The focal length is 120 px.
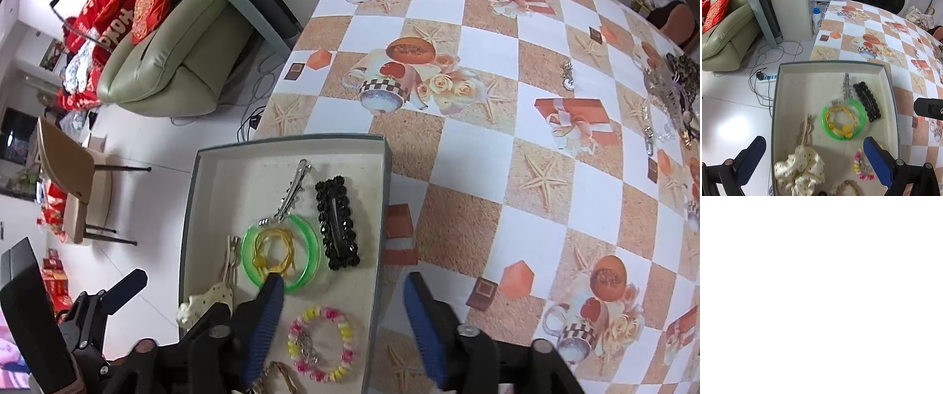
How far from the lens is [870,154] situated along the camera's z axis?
9.1 cm

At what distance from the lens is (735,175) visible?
4.8 cm

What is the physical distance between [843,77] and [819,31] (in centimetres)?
15.4

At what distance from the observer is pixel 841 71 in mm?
231

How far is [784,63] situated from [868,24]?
0.975 ft

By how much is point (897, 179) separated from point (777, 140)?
0.567 feet

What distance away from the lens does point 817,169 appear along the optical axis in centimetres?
13.8

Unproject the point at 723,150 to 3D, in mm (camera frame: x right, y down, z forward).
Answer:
(-822, 428, 643)

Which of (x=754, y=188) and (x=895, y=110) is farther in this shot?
(x=754, y=188)

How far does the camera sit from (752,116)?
753mm

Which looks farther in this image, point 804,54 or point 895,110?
point 804,54

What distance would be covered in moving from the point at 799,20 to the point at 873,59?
0.79 metres

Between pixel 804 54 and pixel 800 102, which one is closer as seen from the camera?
pixel 800 102

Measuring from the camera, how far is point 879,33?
292mm

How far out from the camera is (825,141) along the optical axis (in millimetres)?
186

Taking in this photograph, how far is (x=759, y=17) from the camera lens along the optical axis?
0.61 meters

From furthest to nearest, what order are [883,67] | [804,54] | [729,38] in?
[804,54] → [729,38] → [883,67]

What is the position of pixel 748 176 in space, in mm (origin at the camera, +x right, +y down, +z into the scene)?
(-55, 59, 60)

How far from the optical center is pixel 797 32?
0.90 metres

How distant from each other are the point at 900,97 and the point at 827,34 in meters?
0.23

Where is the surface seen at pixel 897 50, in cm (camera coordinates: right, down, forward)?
(22.2, -14.1, 27.4)

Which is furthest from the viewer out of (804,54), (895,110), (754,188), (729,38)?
(804,54)

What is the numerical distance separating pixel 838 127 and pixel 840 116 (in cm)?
1.9
